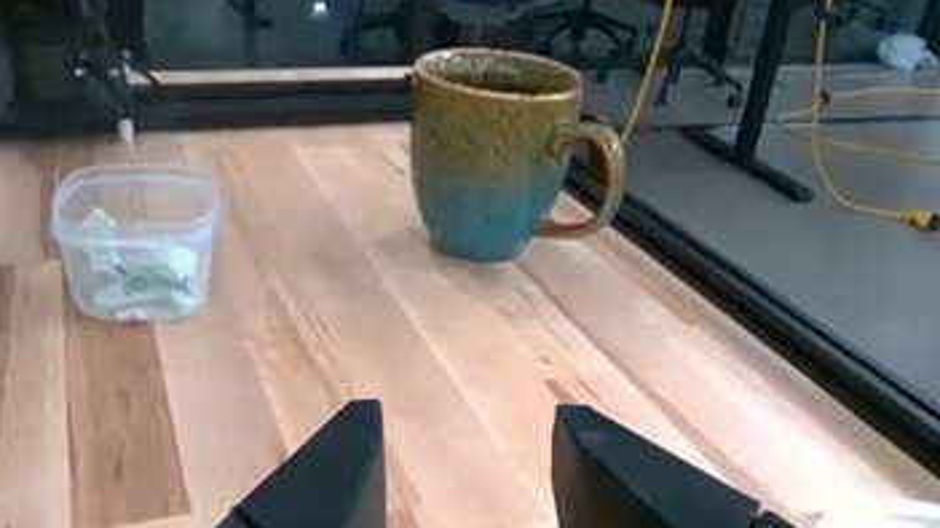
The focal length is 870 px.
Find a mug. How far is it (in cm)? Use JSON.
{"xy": [499, 127], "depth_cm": 48.1}
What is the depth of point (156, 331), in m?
0.446
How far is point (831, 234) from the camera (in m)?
2.786
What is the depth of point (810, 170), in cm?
324.6
